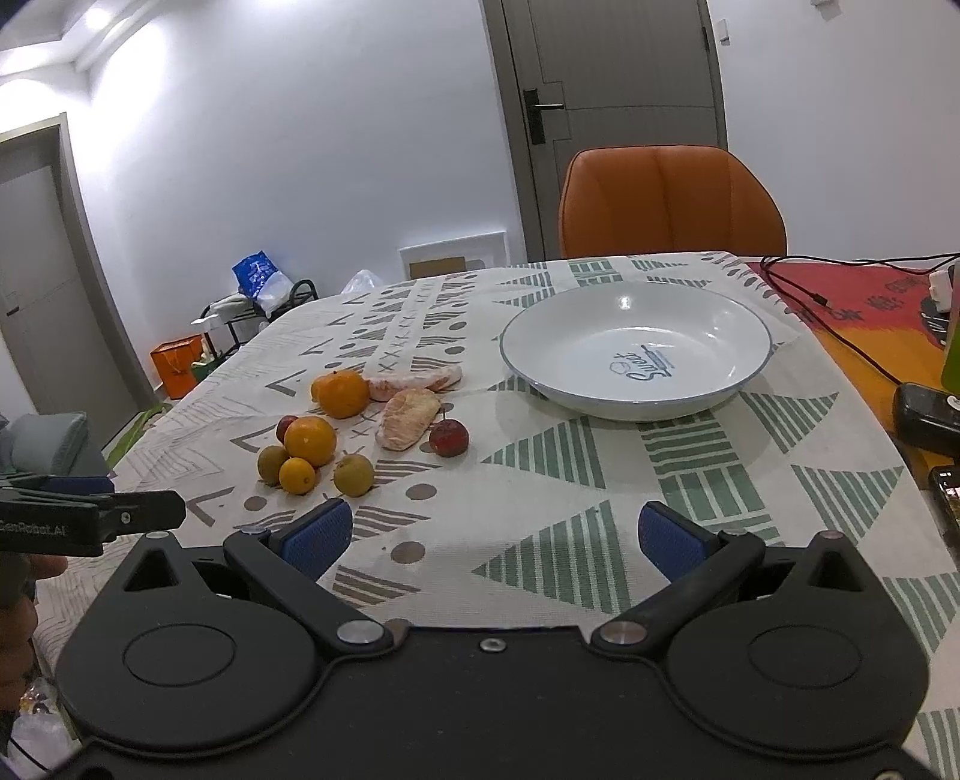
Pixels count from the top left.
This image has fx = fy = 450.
In terms of width, is the small red fruit at (x=448, y=437) smaller than 5 cm?
A) No B) Yes
=> B
For the small red fruit at (x=448, y=437), the stationary target, which direction must the small yellow fruit at (x=298, y=477) be moved horizontally in the image?
A) right B) left
=> A
Starting from the small yellow fruit at (x=298, y=477), which way in the image do you go to reach the white plate at (x=624, y=350): up or down?
A) down B) up
=> B
To put the small yellow fruit at (x=298, y=477) where the white plate at (x=624, y=350) is, should it go right or left in the photo?
A) left B) right
=> B
